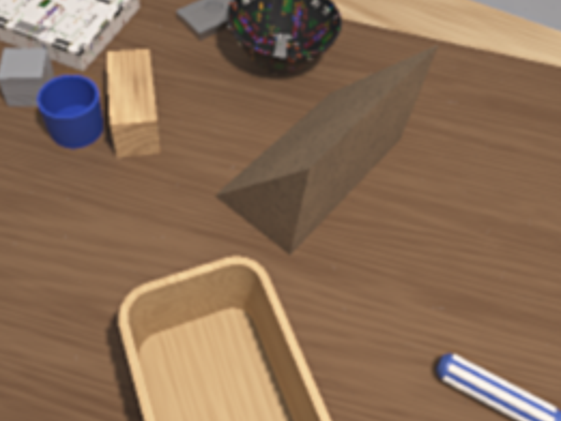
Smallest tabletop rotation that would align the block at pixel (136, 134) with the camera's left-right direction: 78°
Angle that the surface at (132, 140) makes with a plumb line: 0°
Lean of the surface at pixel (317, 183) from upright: 0°
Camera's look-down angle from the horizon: 57°
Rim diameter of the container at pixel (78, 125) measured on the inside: 1.5in
